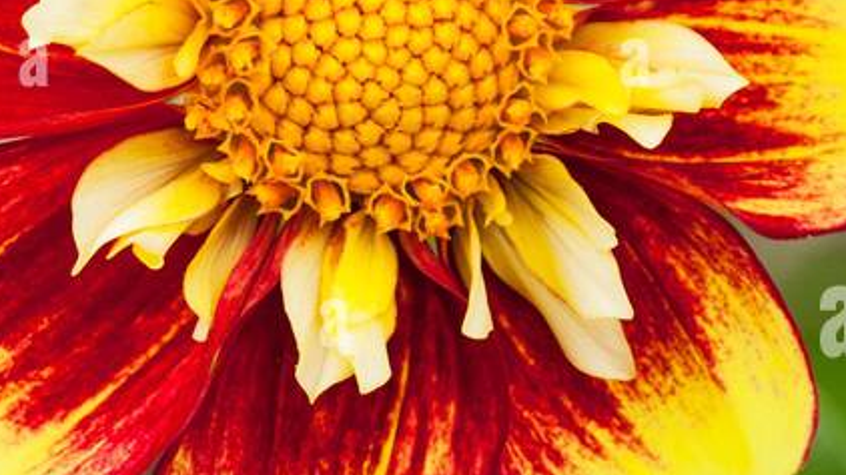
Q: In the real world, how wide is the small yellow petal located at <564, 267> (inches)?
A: 0.3 inches.
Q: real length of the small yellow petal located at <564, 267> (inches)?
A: 0.7 inches.
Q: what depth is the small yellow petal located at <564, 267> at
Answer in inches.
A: 10.5 inches.
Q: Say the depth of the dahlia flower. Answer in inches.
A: 10.8 inches.
